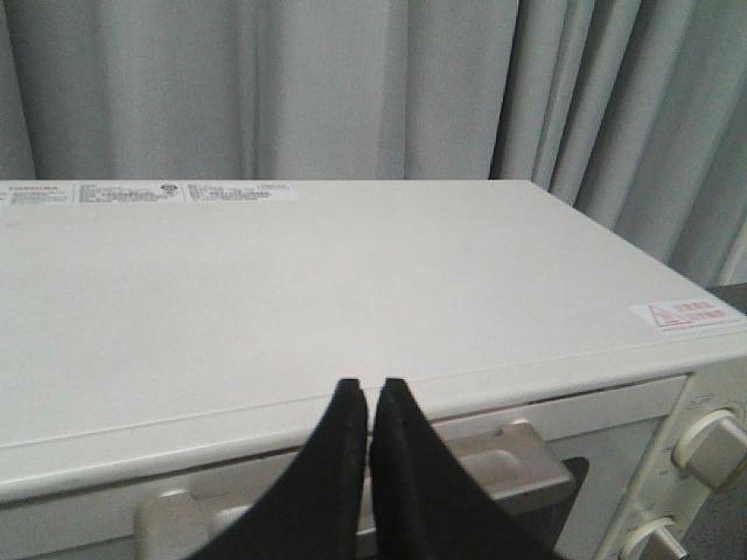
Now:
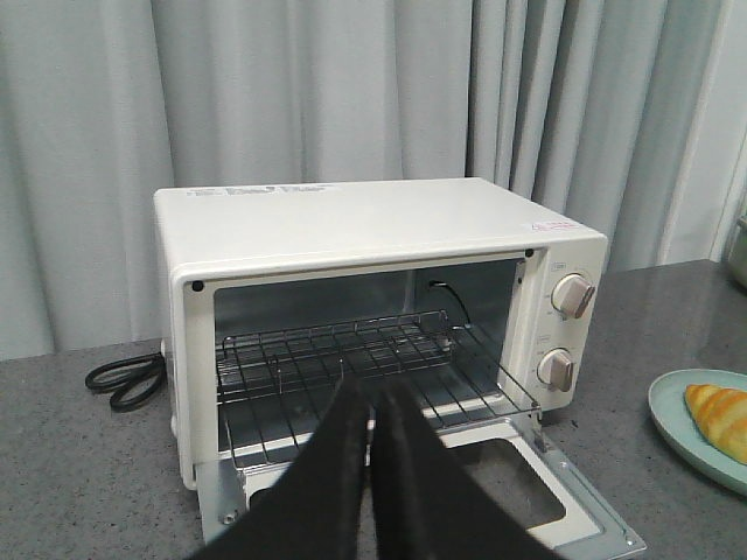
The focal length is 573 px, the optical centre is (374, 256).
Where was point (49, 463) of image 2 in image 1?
out of view
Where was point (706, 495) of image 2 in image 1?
out of view
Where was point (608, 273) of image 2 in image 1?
hidden
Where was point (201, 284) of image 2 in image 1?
out of view
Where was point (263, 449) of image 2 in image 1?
out of view
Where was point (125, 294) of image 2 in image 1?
out of view
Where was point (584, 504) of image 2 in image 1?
out of view
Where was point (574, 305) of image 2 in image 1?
[717, 471]
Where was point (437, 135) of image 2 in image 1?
[460, 102]
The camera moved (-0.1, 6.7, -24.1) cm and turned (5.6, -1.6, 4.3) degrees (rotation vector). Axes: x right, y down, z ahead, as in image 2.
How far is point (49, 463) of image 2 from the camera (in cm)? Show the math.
In image 1: out of view, so can't triangulate
Depth by eye ≈ 48.2 cm
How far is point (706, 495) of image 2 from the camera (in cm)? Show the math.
In image 1: out of view, so can't triangulate
Depth by eye ≈ 49.6 cm
